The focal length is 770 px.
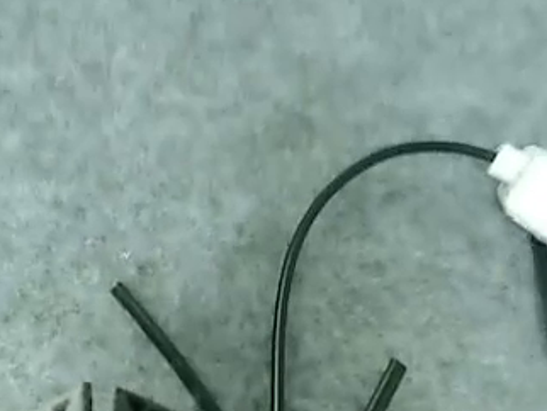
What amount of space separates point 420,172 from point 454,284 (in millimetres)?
33

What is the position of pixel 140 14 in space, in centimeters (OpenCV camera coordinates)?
(-3.9, -5.6, 22.6)

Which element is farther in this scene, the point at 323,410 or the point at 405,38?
the point at 405,38

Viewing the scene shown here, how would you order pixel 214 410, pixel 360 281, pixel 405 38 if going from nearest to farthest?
pixel 214 410 < pixel 360 281 < pixel 405 38

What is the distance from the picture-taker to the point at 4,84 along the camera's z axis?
0.208 meters

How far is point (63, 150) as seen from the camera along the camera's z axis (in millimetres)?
205

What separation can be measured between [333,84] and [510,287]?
75 millimetres

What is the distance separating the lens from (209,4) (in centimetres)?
23.3

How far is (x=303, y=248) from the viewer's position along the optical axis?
0.210 m

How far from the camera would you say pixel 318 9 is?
24.0cm

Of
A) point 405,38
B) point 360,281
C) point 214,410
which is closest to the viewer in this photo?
point 214,410

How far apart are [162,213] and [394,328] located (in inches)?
2.70

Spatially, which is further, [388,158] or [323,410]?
[388,158]

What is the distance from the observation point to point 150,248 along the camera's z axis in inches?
7.87

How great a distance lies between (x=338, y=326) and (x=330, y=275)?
1.4cm

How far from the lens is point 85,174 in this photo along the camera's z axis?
20.4cm

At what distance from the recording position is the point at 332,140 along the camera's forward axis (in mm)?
225

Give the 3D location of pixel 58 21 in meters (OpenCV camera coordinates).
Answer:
(-0.061, -0.053, 0.220)

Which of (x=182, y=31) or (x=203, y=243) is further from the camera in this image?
(x=182, y=31)

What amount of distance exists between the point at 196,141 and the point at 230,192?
0.058 feet

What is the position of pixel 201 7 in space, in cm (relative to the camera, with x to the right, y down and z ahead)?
(-2.1, -5.8, 23.2)

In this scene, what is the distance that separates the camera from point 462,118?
0.237 meters
